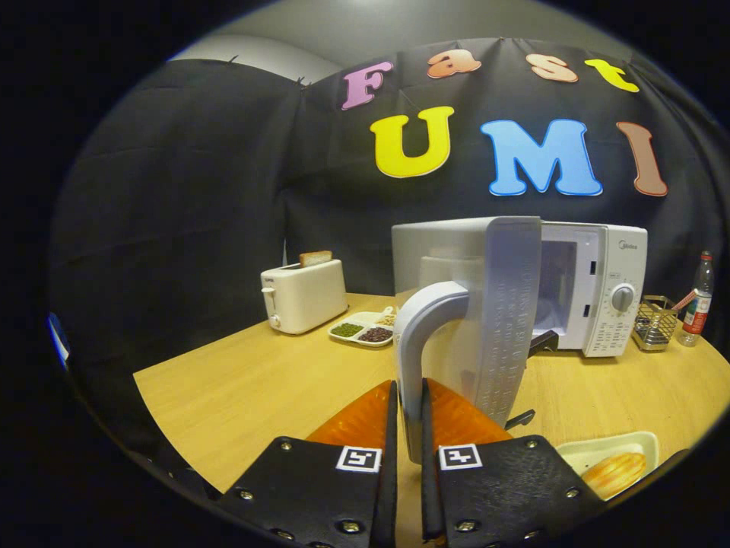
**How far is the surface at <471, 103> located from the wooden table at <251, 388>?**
1008 mm

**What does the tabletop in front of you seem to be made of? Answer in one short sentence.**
It seems to be made of light-coloured wood.

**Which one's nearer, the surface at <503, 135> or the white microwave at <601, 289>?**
The white microwave at <601, 289>

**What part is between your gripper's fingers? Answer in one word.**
Handle

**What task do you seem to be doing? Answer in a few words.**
Opening or closing the microwave door

